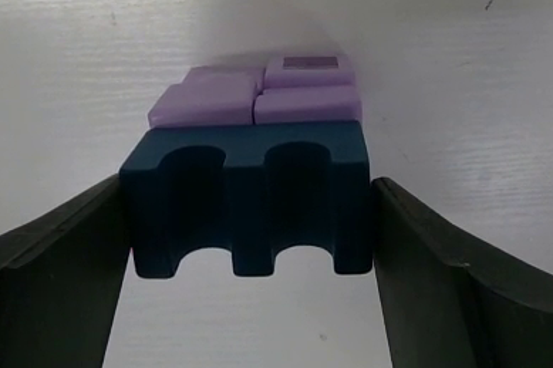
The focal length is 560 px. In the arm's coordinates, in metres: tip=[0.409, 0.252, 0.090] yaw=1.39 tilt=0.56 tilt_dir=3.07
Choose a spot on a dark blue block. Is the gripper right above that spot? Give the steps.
Dark blue block: at (253, 192)
Spot straight below the gripper: (249, 189)
Error right in the picture: about 0.003 m
Error up in the picture: about 0.006 m
Picture right, in the arm's axes = (cos(yaw), sin(yaw)) = (cos(1.39), sin(1.39)) = (0.180, 0.984)
Picture up, in the arm's axes = (-sin(yaw), cos(yaw)) = (-0.984, 0.180)
Move = error right * picture right + error up * picture up = 0.003 * (0.180, 0.984) + 0.006 * (-0.984, 0.180) = (-0.005, 0.004) m
Goal = tip + move = (0.409, 0.252) + (-0.005, 0.004) = (0.404, 0.256) m
Length of the move = sqrt((-0.005)^2 + 0.004^2) = 0.006 m
Lined up (within 0.02 m)? 0.006 < 0.02, so yes
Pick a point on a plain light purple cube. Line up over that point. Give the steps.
Plain light purple cube: at (307, 104)
Spot straight below the gripper: (249, 189)
Error right in the picture: about 0.015 m
Error up in the picture: about 0.020 m
Picture right, in the arm's axes = (cos(yaw), sin(yaw)) = (cos(1.39), sin(1.39)) = (0.180, 0.984)
Picture up, in the arm's axes = (-sin(yaw), cos(yaw)) = (-0.984, 0.180)
Move = error right * picture right + error up * picture up = 0.015 * (0.180, 0.984) + 0.020 * (-0.984, 0.180) = (-0.017, 0.018) m
Goal = tip + move = (0.409, 0.252) + (-0.017, 0.018) = (0.392, 0.270) m
Length of the move = sqrt((-0.017)^2 + 0.018^2) = 0.025 m
Lined up already (within 0.02 m)? 0.025 >= 0.02, so no
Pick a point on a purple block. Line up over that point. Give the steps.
Purple block: at (289, 71)
Spot straight below the gripper: (249, 189)
Error right in the picture: about 0.009 m
Error up in the picture: about 0.023 m
Picture right, in the arm's axes = (cos(yaw), sin(yaw)) = (cos(1.39), sin(1.39)) = (0.180, 0.984)
Picture up, in the arm's axes = (-sin(yaw), cos(yaw)) = (-0.984, 0.180)
Move = error right * picture right + error up * picture up = 0.009 * (0.180, 0.984) + 0.023 * (-0.984, 0.180) = (-0.021, 0.013) m
Goal = tip + move = (0.409, 0.252) + (-0.021, 0.013) = (0.388, 0.265) m
Length of the move = sqrt((-0.021)^2 + 0.013^2) = 0.025 m
Lined up already (within 0.02 m)? 0.025 >= 0.02, so no
